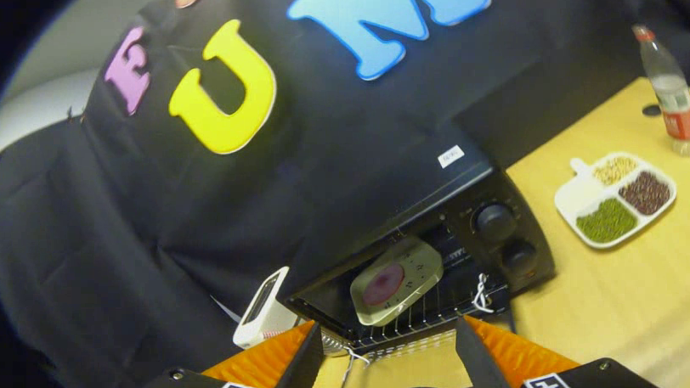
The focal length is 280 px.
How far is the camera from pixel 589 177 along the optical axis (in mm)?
286

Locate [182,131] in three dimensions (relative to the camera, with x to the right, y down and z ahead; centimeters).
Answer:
(-46.6, -20.6, 65.5)

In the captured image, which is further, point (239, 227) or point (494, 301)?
point (239, 227)

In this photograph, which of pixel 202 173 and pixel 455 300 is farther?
pixel 202 173

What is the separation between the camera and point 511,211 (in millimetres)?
216

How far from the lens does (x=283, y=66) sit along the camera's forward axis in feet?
1.675

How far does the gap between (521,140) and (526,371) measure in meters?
0.521

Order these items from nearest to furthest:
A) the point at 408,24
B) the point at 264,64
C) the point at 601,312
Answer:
the point at 601,312
the point at 408,24
the point at 264,64

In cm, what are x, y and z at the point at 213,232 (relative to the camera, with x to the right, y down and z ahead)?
(-38.8, 11.8, 72.6)

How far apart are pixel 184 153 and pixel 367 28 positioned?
593 millimetres

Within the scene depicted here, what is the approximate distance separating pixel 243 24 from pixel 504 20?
548 millimetres

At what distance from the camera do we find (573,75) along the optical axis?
1.145 ft

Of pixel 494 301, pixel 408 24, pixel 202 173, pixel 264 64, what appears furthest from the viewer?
pixel 202 173

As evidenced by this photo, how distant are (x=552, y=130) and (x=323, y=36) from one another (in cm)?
51.0

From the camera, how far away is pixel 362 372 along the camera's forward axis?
33.8cm

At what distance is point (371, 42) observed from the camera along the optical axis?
440 millimetres

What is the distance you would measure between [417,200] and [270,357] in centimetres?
21.5

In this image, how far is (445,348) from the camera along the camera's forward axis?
27.4 cm

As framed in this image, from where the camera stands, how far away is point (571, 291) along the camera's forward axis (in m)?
0.206

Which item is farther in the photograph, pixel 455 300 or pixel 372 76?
pixel 372 76

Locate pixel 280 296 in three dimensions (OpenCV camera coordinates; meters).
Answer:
(-0.093, 0.158, 0.345)

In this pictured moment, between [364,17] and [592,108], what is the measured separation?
513 millimetres

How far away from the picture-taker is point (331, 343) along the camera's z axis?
1.337 ft
